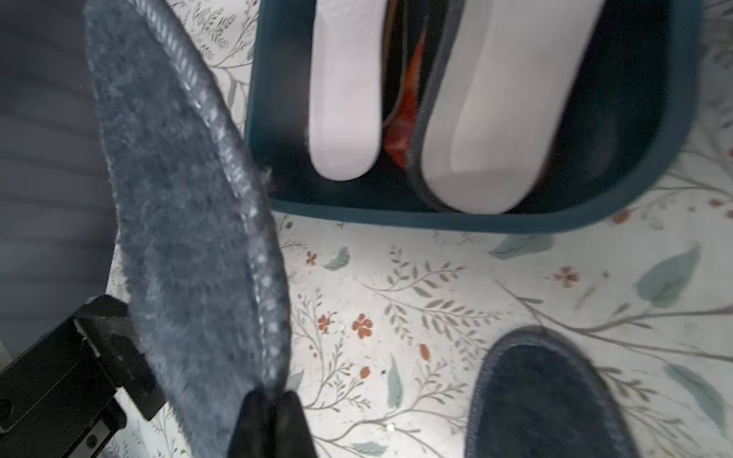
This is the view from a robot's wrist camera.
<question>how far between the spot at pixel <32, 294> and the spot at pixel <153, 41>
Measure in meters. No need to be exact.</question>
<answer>About 0.68 meters.</answer>
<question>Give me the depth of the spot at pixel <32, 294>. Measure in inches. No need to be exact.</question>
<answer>About 22 inches.</answer>
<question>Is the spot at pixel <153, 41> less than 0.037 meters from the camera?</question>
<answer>No.</answer>
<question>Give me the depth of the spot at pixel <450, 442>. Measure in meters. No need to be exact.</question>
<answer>About 0.27 meters.</answer>
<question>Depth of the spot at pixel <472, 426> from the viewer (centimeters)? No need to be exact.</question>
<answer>About 26 centimeters.</answer>
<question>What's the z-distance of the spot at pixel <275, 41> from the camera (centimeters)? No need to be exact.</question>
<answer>About 31 centimeters.</answer>
